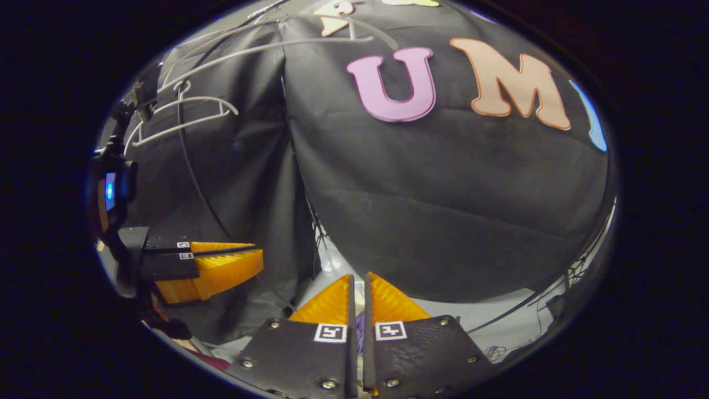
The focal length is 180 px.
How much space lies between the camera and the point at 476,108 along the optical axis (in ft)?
1.07

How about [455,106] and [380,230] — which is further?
[380,230]

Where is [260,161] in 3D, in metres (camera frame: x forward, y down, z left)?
(0.636, -0.200, 0.397)

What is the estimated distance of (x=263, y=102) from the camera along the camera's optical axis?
55.2 centimetres

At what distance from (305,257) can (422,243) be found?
667 millimetres

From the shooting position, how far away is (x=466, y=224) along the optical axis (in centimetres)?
52.5

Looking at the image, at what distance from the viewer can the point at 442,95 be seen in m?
0.37

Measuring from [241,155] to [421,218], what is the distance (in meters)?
0.73

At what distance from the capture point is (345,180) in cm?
70.6

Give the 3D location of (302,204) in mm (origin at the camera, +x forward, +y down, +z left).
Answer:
(891, 0, 281)

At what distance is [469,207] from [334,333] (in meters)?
0.58

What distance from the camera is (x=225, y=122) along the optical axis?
0.45 meters

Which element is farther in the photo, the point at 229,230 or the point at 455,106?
the point at 229,230

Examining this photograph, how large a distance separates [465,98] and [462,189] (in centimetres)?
31.8

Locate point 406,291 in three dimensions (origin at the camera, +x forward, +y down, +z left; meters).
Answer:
(0.859, 0.561, -0.284)

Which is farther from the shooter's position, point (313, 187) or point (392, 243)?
point (313, 187)

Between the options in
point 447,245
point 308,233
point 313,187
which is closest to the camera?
point 447,245

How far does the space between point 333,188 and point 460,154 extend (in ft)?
1.71

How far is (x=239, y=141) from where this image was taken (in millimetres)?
525

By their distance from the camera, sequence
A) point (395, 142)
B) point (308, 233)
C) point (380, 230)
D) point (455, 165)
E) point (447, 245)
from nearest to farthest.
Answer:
point (455, 165)
point (395, 142)
point (447, 245)
point (380, 230)
point (308, 233)

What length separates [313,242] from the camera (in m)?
1.01

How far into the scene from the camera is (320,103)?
584 mm

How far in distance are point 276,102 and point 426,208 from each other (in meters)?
0.81
